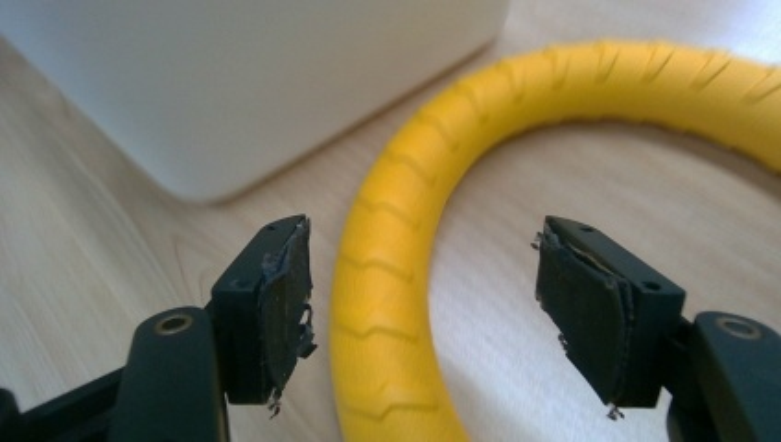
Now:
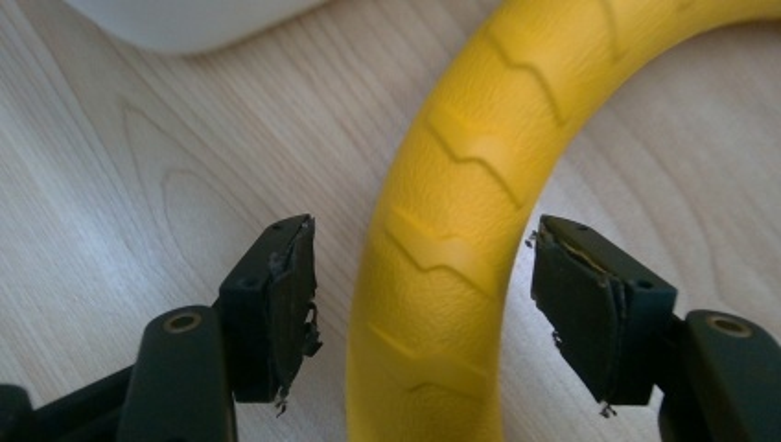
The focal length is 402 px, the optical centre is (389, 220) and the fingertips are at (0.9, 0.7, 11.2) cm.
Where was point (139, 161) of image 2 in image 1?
[184, 271]
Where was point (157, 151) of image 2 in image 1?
[196, 263]
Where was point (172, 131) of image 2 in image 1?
[206, 249]
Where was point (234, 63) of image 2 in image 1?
[246, 202]
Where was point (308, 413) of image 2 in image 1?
[309, 426]
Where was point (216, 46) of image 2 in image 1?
[233, 192]
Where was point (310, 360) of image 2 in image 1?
[304, 362]
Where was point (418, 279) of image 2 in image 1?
[360, 272]
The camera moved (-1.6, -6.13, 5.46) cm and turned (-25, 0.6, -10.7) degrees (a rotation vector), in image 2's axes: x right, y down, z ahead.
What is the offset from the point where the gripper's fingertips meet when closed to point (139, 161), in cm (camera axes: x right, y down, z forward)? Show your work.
In image 1: (184, 271)
Lens distortion: small
Without the rotation = (184, 271) rotated by (25, -0.6, 10.7) degrees = (176, 48)
Disparity in y = 48 - 161 = -113 px
Pixels from centre = 48 - 220 = -172 px
Depth = (focal length * move down - pixels from centre * move ahead) / disparity = (402 * (-6.13) - (-172) * 5.46) / (-113) = (-2464.26 - (-939.12)) / (-113) = -1525.14 / (-113) = 13.5 cm
Right of the camera = (x - centre x) * depth / focal length = (139 - 389) * 13.5 / 402 = -8.4 cm
Down from the camera = (y - centre y) * depth / focal length = (161 - 220) * 13.5 / 402 = -2.0 cm
Offset = (right, down, depth) - fingertips = (-8.4, -2.0, 13.5) - (0.9, 0.7, 11.2) = (-9.3, -2.7, 2.3) cm
Would closing now pinch that exact spot? no
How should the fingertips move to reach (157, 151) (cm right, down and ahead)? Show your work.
In image 1: (196, 263)
Lens distortion: small
Without the rotation = (196, 263) rotated by (25, -0.6, 10.7) degrees = (189, 42)
Disparity in y = 42 - 151 = -109 px
Pixels from centre = 42 - 220 = -178 px
Depth = (focal length * move down - pixels from centre * move ahead) / disparity = (402 * (-6.13) - (-178) * 5.46) / (-109) = (-2464.26 - (-971.88)) / (-109) = -1492.38 / (-109) = 13.7 cm
Right of the camera = (x - centre x) * depth / focal length = (157 - 389) * 13.7 / 402 = -7.9 cm
Down from the camera = (y - centre y) * depth / focal length = (151 - 220) * 13.7 / 402 = -2.4 cm
Offset = (right, down, depth) - fingertips = (-7.9, -2.4, 13.7) - (0.9, 0.7, 11.2) = (-8.8, -3.1, 2.5) cm
Would closing now pinch that exact spot? no
